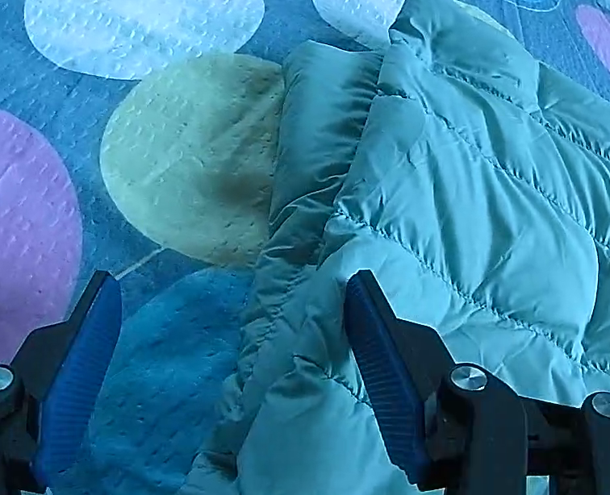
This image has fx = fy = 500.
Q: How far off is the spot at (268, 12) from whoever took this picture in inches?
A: approx. 9.3 inches
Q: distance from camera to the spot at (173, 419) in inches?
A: approx. 5.6 inches
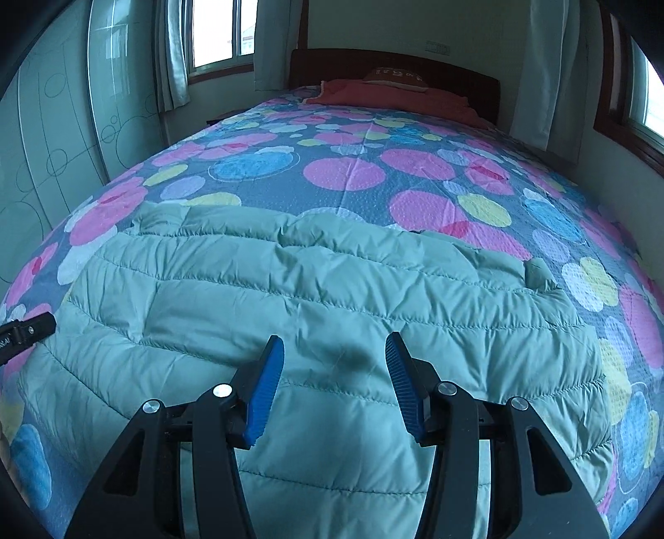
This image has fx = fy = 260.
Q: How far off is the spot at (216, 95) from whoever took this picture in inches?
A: approx. 58.6 inches
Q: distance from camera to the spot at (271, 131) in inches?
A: approx. 24.0 inches
